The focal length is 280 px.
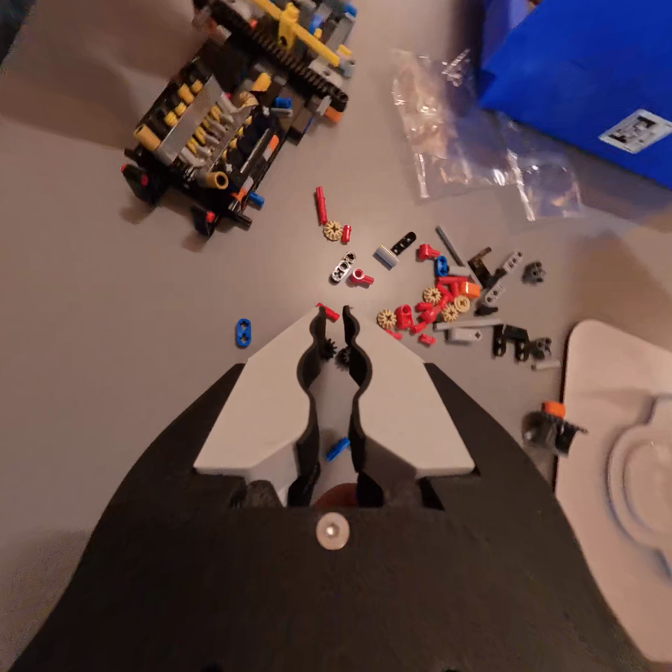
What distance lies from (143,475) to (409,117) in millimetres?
254

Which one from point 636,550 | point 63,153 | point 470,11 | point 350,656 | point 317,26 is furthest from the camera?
point 470,11

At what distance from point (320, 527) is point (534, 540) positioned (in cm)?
3.9

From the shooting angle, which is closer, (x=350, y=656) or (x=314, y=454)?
(x=350, y=656)

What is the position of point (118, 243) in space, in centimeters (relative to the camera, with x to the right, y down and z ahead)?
(-11.7, -5.0, 15.1)

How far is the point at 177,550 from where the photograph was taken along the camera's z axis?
0.05 meters

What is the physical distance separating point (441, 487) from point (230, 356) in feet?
0.42

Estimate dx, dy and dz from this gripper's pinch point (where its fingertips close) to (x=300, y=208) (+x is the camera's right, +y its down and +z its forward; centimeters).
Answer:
(-2.3, -6.8, 3.0)

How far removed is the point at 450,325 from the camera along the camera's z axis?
0.19 meters

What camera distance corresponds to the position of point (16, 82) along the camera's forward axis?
0.15m

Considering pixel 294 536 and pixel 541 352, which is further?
pixel 541 352

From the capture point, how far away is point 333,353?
0.550 feet

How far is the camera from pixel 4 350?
5.19 inches

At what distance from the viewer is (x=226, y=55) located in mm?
171

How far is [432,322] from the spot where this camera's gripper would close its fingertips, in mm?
78

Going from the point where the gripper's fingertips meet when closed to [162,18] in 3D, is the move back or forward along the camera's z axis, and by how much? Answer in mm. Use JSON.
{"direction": "forward", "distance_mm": 24}

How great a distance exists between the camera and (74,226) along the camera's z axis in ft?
0.48

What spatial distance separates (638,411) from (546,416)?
108 mm

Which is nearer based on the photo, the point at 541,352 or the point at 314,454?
the point at 314,454

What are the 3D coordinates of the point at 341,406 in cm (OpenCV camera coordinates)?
(0.3, 4.3, 17.0)

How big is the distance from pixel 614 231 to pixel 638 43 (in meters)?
0.14

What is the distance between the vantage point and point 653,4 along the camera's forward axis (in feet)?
0.52

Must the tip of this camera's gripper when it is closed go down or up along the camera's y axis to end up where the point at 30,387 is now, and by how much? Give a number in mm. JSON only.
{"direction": "down", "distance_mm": 39}

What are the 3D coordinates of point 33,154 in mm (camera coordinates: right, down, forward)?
(-157, -94, 147)

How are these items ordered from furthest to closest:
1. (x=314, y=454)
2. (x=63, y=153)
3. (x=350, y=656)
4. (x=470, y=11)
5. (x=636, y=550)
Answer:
(x=470, y=11) → (x=636, y=550) → (x=63, y=153) → (x=314, y=454) → (x=350, y=656)

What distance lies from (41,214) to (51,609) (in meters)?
0.18

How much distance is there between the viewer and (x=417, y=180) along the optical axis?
21.0 cm
